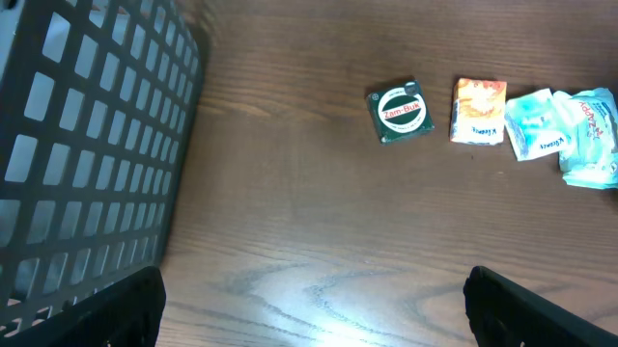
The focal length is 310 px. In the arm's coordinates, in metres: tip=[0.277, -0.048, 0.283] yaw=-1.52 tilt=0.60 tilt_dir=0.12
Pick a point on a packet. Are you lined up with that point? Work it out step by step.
Packet: pixel (589, 159)
Spot straight below the gripper: (320, 237)
Gap right in the picture ≈ 0.295 m
Gap up in the picture ≈ 0.090 m
Picture right, in the arm's axes = (cos(yaw), sin(yaw)) = (cos(-1.52), sin(-1.52)) = (0.051, -0.999)
Picture up, in the arm's axes = (-sin(yaw), cos(yaw)) = (0.999, 0.051)
Move = gap right × picture right + gap up × picture up = 0.295 × (0.051, -0.999) + 0.090 × (0.999, 0.051) = (0.105, -0.290) m
Goal = tip + move = (0.277, -0.048) + (0.105, -0.290) = (0.382, -0.338) m
Length of the move = √(0.105² + (-0.290)²) = 0.308 m
Lined up (within 0.02 m)? 0.308 ≥ 0.02, so no
